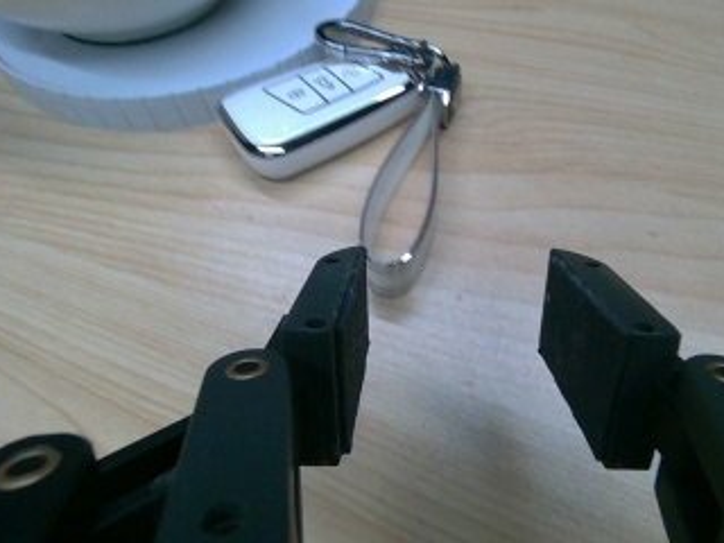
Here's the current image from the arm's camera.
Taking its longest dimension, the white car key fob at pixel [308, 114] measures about 6.5 centimeters.
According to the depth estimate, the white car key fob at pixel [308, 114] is 16.5 centimeters from the camera.
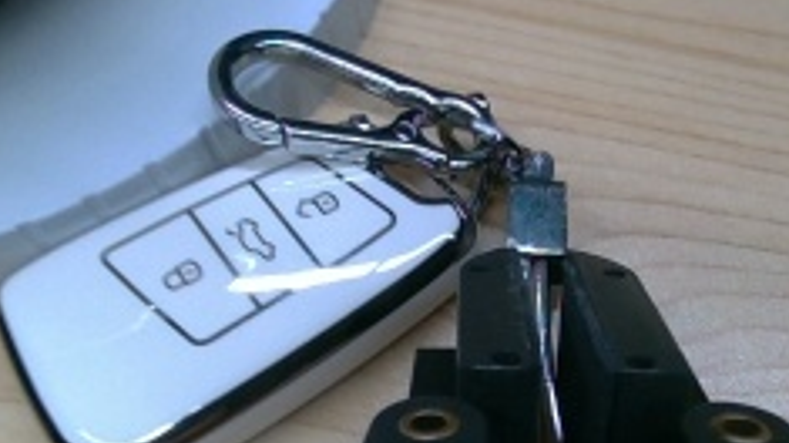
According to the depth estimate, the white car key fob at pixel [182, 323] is 10.0 centimeters from the camera.
